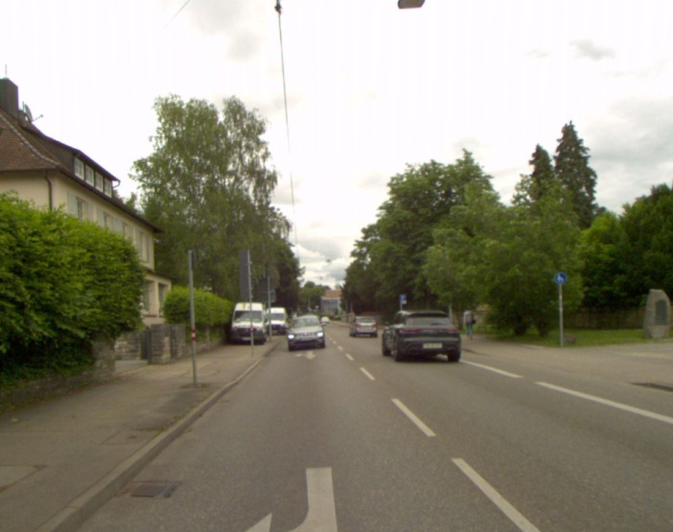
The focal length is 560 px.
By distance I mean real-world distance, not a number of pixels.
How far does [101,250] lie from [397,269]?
48.8m

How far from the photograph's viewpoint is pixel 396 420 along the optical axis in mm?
7575

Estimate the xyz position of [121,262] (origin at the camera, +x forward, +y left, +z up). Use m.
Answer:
(13.03, 5.17, 0.04)

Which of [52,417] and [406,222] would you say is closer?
[52,417]

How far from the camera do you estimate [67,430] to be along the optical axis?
7653mm

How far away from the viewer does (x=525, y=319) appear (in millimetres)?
28271

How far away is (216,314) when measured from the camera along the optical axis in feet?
91.6

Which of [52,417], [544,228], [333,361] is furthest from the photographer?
[544,228]

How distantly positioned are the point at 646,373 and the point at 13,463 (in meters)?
12.3

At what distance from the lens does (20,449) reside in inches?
257

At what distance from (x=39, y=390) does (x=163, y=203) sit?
29.0 meters

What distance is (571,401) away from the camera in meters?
8.96

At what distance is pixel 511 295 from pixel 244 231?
58.7 feet

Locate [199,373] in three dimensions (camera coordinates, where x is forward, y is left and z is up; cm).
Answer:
(1657, 428, -332)

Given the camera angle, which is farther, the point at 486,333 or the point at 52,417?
the point at 486,333

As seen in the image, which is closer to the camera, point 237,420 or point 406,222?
point 237,420

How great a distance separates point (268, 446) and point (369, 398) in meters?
2.94

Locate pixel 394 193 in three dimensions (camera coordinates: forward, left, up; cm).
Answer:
(6009, -584, 736)

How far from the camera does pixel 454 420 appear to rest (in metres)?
7.42

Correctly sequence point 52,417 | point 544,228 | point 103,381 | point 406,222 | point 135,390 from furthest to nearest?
point 406,222, point 544,228, point 103,381, point 135,390, point 52,417

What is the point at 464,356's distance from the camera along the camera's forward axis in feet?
51.6

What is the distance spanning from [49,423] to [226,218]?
26862mm

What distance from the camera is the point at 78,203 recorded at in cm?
2421
